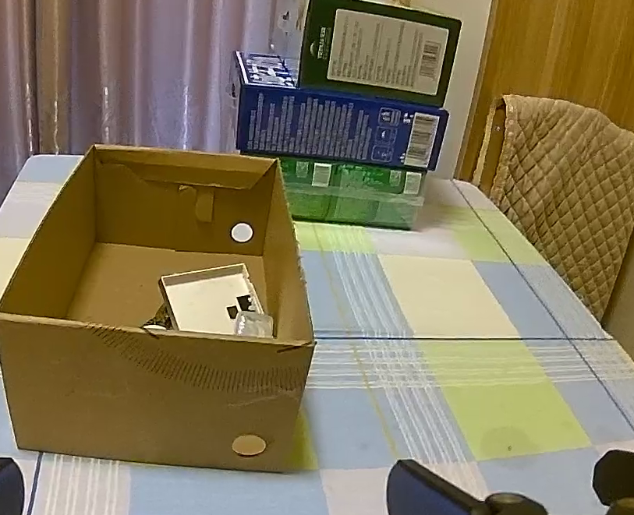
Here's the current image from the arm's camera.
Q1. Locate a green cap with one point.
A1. no green cap in view

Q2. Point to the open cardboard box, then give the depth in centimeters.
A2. (143, 398), 37.1cm

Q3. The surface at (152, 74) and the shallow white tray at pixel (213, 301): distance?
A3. approx. 131.6cm

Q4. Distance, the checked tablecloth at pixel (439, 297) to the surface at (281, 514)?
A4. approx. 38.2cm

